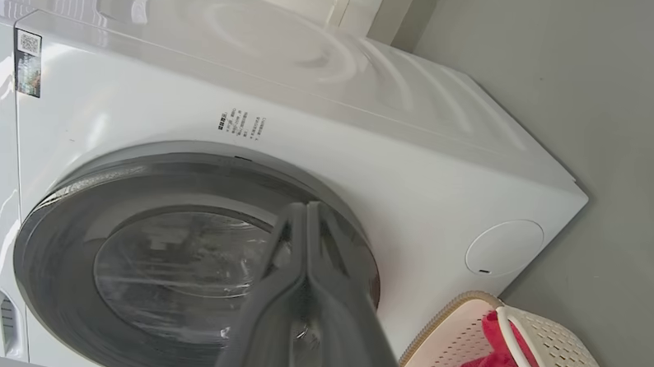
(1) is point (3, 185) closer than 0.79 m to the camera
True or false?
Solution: true
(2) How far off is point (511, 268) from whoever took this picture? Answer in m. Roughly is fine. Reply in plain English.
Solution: I'd say 0.56 m.
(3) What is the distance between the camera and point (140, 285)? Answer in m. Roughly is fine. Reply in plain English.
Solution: Point (140, 285) sits about 0.53 m away.
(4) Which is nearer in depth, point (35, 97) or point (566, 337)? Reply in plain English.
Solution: Looks like point (35, 97).
